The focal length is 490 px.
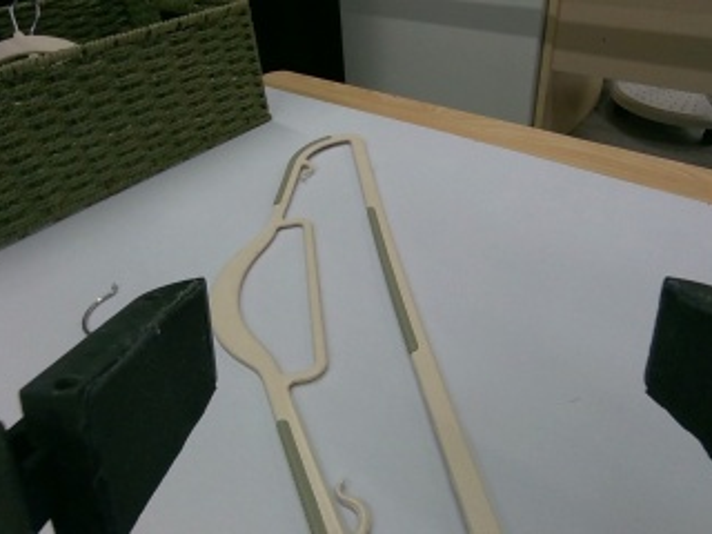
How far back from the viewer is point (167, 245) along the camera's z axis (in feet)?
1.23

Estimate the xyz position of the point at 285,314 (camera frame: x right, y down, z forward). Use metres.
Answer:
(-0.043, 0.030, 0.304)

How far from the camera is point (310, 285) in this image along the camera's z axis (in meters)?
0.32

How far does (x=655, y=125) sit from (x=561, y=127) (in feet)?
1.26

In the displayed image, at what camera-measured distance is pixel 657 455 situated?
0.21 m

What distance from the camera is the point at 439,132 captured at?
0.47 meters

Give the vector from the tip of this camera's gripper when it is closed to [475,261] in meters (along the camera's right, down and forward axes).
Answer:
(0.064, -0.010, 0.210)

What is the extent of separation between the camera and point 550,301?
285 millimetres

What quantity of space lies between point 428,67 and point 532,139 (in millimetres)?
1198

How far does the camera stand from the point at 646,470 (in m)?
0.20

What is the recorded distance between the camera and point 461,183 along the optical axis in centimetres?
39.9

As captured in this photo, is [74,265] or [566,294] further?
[74,265]

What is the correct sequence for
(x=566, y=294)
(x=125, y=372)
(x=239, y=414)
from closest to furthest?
1. (x=125, y=372)
2. (x=239, y=414)
3. (x=566, y=294)

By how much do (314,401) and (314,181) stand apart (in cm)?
22.7

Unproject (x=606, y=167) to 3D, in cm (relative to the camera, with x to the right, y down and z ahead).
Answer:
(23.0, -9.1, 42.9)

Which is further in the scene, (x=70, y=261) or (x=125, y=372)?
(x=70, y=261)

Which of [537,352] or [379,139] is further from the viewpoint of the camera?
[379,139]

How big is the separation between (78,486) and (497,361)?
0.22 metres

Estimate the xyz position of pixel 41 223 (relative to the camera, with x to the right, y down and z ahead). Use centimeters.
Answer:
(-25.6, -3.5, 40.8)

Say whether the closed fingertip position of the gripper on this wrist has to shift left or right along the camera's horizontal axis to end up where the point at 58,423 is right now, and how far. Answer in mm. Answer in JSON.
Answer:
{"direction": "left", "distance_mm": 52}

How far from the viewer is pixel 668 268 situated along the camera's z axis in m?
0.29

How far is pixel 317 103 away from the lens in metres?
0.56

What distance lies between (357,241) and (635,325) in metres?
0.19

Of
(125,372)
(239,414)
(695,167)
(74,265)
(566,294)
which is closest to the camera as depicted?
(125,372)

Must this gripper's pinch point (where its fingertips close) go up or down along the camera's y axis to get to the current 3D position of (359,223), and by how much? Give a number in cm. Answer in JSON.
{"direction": "up", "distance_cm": 4.0}

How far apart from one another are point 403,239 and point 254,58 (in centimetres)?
27.5

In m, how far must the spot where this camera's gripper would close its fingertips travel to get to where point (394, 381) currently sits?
0.15
